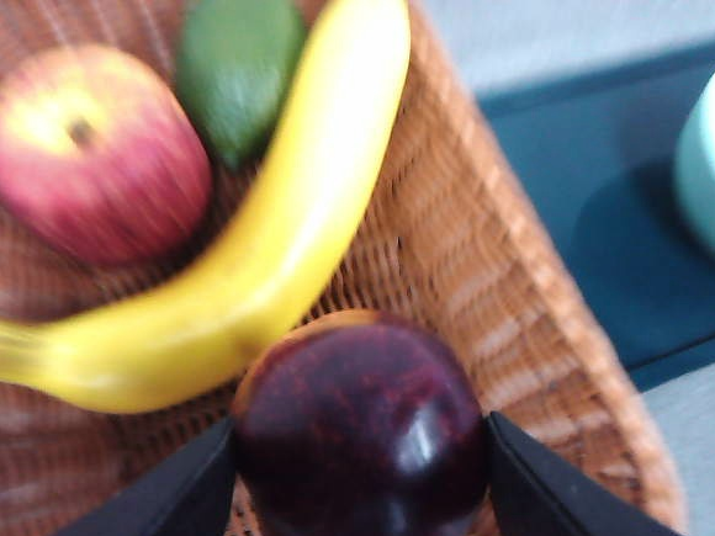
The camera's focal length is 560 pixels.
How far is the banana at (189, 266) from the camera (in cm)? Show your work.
Actual size ≈ 15.9 cm
Endpoints: (43, 390), (402, 87)
Size in the image = √((402 - 43)² + (390 - 87)²) = 470 px
Distance = focal length × actual size / size in the image = 560 × 15.9 / 470 = 18.9 cm
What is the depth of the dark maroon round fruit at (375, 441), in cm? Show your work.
Actual size ≈ 4.9 cm
Endpoints: (250, 491), (474, 402)
Size in the image = √((474 - 250)² + (491 - 402)²) = 241 px
Distance = focal length × actual size / size in the image = 560 × 4.9 / 241 = 11.4 cm
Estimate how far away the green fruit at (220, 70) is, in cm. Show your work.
Actual size ≈ 4.5 cm
Endpoints: (177, 56), (285, 92)
Size in the image = √((285 - 177)² + (92 - 56)²) = 114 px
Distance = focal length × actual size / size in the image = 560 × 4.5 / 114 = 22.1 cm
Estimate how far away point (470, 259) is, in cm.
21.2
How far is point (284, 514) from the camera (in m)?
0.108
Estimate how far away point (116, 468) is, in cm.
20.0
